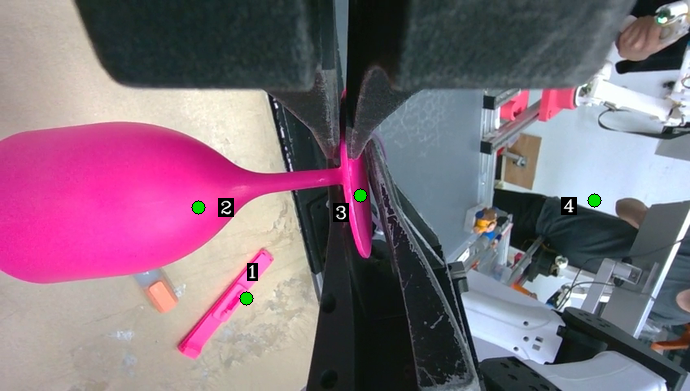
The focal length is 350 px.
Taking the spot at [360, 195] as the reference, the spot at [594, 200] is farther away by 220.6 centimeters.
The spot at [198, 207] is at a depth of 14.5 centimeters.
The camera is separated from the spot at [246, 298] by 49.2 centimeters.
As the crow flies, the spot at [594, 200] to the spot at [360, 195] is 279.9 centimeters.
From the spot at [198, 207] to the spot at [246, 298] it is 38.3 centimeters.
